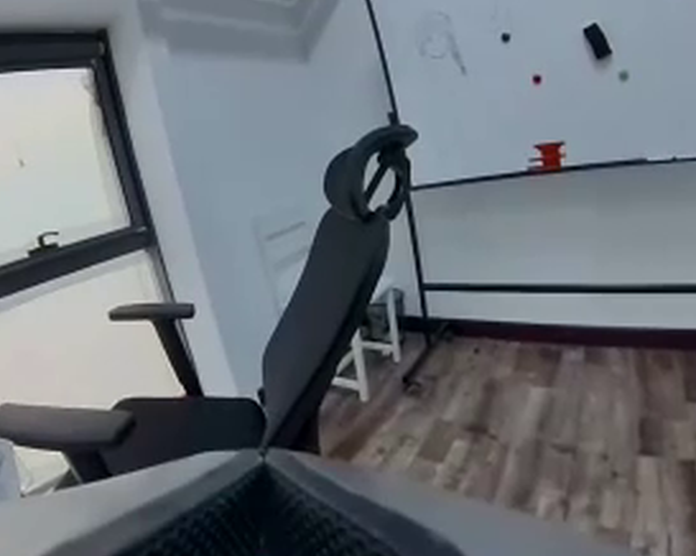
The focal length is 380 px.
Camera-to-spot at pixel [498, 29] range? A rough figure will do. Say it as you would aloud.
One hundred twenty centimetres.

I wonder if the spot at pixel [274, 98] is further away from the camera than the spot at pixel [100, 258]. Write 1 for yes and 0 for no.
1

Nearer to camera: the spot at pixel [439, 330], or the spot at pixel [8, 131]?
The spot at pixel [8, 131].

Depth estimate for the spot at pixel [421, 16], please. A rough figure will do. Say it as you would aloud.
One hundred thirty centimetres.

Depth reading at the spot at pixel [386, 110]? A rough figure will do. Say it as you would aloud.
One hundred seventy-nine centimetres.

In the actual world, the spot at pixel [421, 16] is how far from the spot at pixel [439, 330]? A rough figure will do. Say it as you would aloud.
One hundred forty-two centimetres.

